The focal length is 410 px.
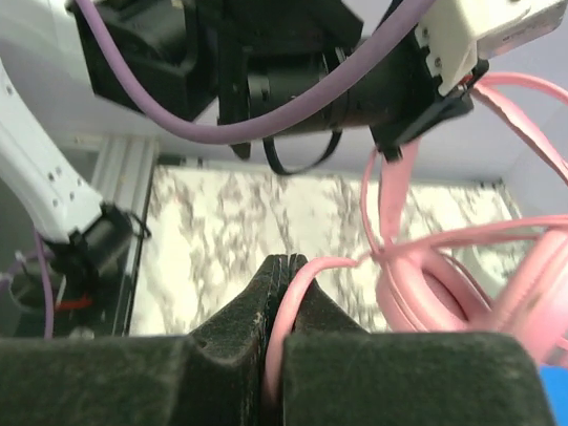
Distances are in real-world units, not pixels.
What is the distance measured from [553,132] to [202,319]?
29.06 inches

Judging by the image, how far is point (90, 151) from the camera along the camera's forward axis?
0.735m

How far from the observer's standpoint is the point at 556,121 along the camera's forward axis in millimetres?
763

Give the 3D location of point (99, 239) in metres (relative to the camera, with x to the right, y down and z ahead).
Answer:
(-0.211, 0.031, 0.482)

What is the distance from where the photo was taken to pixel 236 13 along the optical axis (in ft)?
0.637

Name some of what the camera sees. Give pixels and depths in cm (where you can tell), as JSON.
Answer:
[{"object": "pink cable", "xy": [284, 323]}, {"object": "ear cups", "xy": [441, 301], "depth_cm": 32.0}]

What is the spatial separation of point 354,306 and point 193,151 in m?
0.415

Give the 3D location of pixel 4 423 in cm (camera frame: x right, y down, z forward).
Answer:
(-2.0, 1.5, 3.1)

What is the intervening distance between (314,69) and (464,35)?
79mm

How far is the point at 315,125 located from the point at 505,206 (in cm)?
75.4

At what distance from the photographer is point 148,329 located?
564mm

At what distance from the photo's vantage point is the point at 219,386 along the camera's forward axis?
4.7 cm

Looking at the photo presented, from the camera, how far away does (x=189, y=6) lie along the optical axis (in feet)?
0.673

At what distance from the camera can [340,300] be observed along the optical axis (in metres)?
0.638

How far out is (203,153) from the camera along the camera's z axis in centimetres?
79.6

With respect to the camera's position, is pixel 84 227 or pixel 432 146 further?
pixel 432 146

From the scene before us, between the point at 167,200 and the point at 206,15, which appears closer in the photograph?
the point at 206,15
